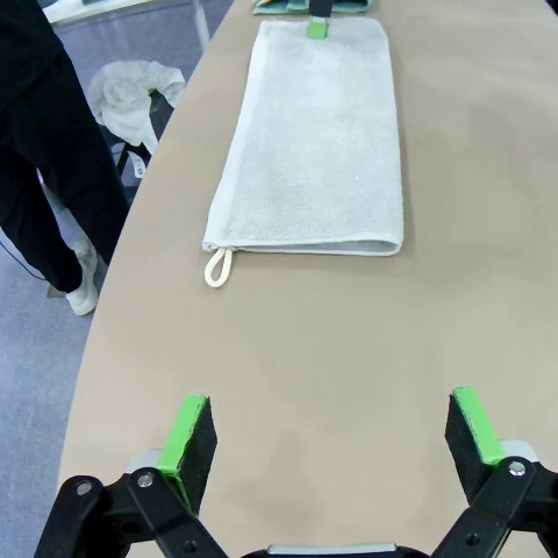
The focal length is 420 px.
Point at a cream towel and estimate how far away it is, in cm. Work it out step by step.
Position in the image: (314, 140)
Endpoints: (227, 154), (399, 145)
Apparent span = sqrt((399 - 227)**2 + (154 - 145)**2) = 172 px
True span ~ 18.0 cm
Depth = focal length * true span / apparent span = 420 * 18.0 / 172 = 44.0 cm
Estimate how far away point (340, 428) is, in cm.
29.3
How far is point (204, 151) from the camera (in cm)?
42.8
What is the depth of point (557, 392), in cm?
29.6
